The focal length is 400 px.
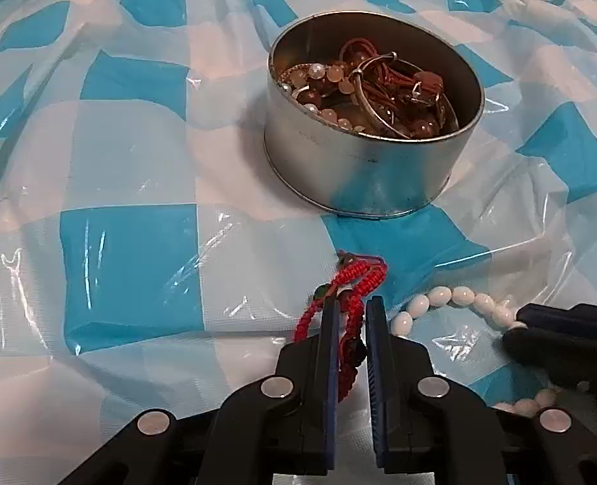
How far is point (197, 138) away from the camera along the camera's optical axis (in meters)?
0.179

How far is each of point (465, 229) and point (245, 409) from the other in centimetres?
12.5

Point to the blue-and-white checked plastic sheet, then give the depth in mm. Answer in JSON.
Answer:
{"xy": [25, 149], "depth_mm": 149}

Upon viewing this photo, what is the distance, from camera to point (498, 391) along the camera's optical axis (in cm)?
13.7

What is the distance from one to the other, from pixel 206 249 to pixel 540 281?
0.144m

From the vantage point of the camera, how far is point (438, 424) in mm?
72

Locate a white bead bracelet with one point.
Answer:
[452, 298]

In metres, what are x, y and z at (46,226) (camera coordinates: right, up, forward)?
(-0.103, 0.004, 0.140)

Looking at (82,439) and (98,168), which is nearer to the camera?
(82,439)

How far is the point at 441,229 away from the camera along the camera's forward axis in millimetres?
166

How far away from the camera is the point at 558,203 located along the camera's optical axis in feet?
0.508

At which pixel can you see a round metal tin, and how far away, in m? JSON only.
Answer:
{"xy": [372, 169], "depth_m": 0.150}

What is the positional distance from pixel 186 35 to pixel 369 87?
0.443 feet

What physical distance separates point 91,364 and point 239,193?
9.3cm

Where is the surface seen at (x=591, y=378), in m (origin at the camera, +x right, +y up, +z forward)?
(0.099, -0.050, 0.105)

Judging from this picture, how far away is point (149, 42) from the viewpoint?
8.43 inches

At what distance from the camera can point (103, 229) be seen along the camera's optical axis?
0.140m

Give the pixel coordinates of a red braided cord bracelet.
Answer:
(360, 278)

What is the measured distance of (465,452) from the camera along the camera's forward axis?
60mm

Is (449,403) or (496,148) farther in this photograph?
(496,148)

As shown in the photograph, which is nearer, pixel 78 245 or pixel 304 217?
pixel 78 245
